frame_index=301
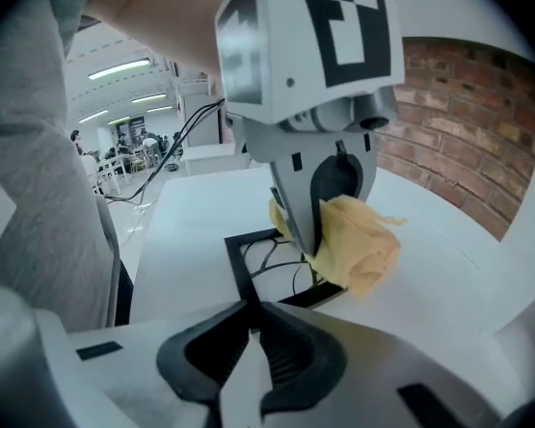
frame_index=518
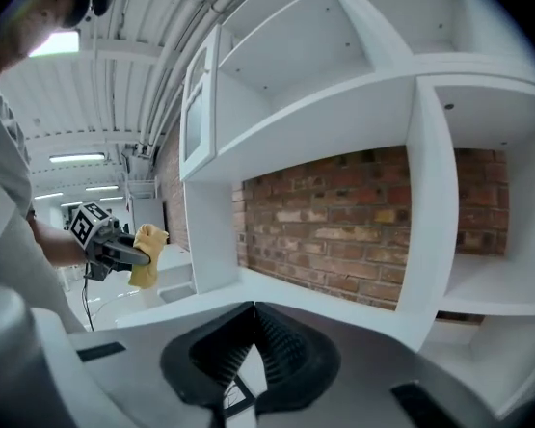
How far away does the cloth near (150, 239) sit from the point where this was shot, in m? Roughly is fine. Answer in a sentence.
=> The depth is 0.24m.
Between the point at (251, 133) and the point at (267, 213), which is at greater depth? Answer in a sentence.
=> The point at (267, 213) is deeper.
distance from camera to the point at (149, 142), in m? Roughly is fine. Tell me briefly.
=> Roughly 1.92m.
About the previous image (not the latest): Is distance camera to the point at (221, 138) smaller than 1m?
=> No.
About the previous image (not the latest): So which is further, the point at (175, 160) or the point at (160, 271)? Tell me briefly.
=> The point at (175, 160), I'd say.
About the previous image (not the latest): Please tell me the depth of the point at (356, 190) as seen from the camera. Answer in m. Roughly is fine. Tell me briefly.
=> Looks like 0.13m.
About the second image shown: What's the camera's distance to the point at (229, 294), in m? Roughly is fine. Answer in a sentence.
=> The point at (229, 294) sits about 0.57m away.
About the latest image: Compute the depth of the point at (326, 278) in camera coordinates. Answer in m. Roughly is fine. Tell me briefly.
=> Somewhere near 0.49m.
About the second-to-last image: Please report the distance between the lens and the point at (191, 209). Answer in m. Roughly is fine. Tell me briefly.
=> Roughly 0.25m from the viewpoint.
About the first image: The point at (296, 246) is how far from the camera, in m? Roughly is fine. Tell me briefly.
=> Close to 0.18m.
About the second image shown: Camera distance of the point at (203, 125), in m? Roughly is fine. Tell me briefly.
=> Looks like 0.37m.
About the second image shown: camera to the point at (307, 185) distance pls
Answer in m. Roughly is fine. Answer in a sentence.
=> That's 0.53m.
